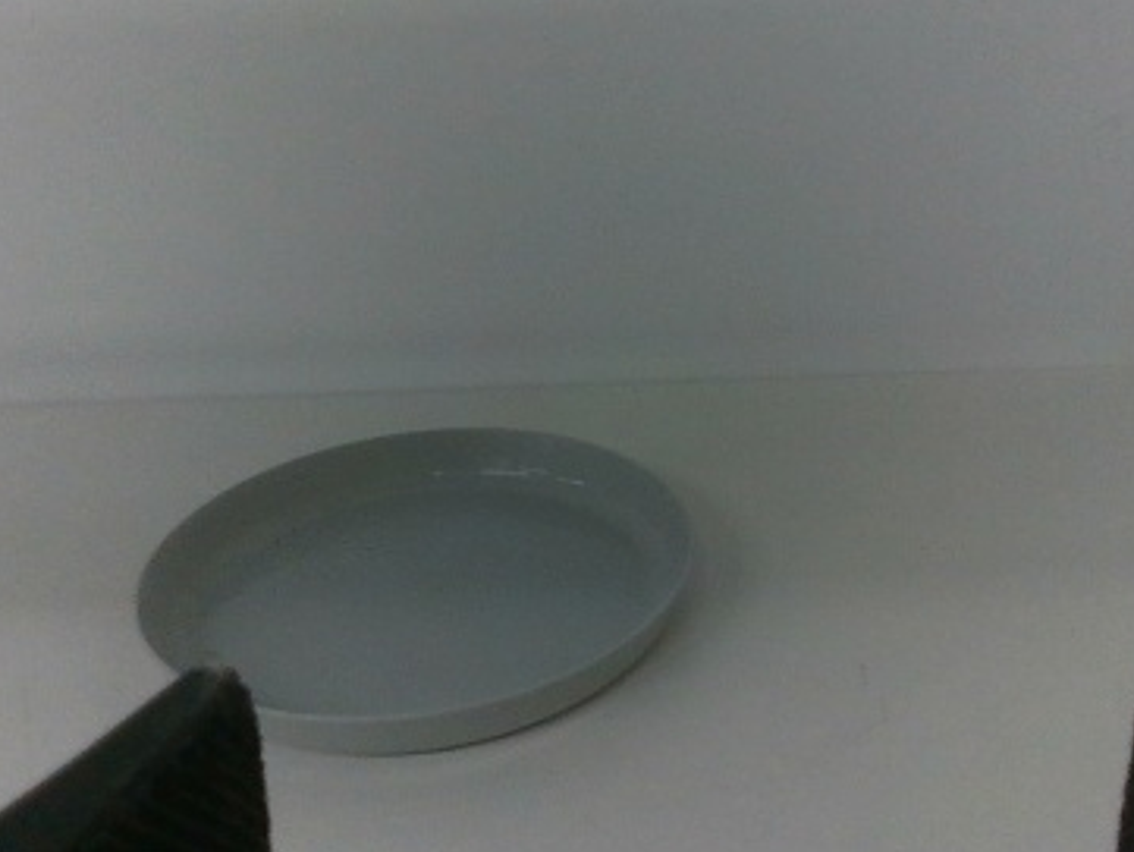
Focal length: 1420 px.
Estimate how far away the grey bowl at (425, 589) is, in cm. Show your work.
True size ≈ 18.3 cm
Edges: (142, 632), (695, 553)
Size in pixels = √((695 - 142)² + (632 - 553)²) = 559 px
Depth = focal length × true size / size in pixels = 1420 × 18.3 / 559 = 46.5 cm
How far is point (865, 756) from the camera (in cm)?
41.2
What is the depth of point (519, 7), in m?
0.59
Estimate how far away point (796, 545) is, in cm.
52.0
